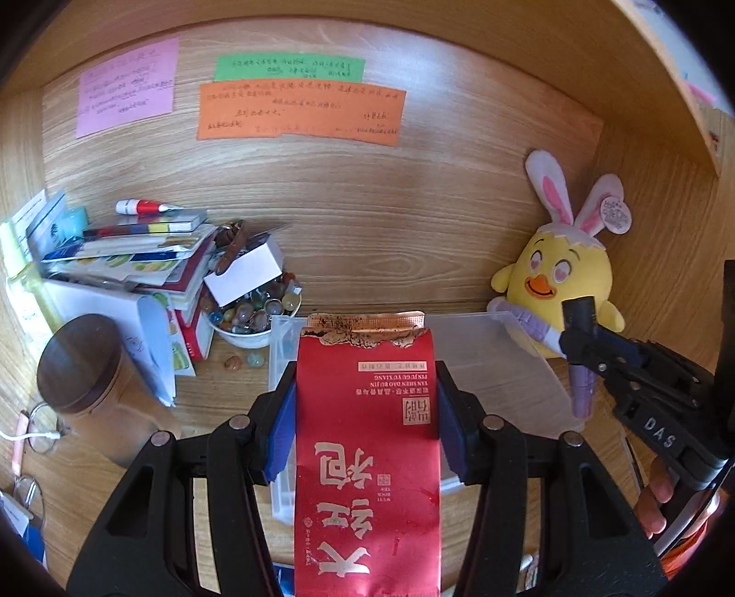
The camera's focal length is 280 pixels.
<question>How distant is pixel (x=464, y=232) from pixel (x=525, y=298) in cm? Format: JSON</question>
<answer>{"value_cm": 12.0}</answer>
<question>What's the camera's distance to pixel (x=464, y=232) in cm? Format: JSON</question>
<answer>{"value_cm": 35.6}</answer>
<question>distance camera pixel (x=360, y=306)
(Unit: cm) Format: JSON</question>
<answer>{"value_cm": 39.2}</answer>
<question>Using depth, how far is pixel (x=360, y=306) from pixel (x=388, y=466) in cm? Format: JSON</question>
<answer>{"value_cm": 30.9}</answer>
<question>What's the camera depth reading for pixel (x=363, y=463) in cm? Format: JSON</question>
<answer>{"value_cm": 8.8}</answer>
